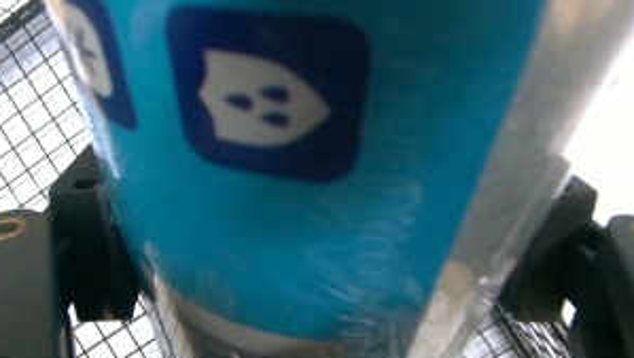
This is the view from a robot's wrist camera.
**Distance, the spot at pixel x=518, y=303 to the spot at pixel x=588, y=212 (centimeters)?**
I'd say 2.1 centimeters.

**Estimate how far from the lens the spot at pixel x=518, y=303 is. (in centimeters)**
It's roughly 9.0 centimeters from the lens.

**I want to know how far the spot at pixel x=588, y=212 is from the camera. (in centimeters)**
I'd estimate 8.0 centimeters.

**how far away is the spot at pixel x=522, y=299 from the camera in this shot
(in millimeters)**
Somewhere near 89 millimeters.

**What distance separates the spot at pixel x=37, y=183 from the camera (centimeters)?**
The camera is 21.7 centimeters from the spot at pixel x=37, y=183.

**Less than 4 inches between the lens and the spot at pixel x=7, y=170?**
no

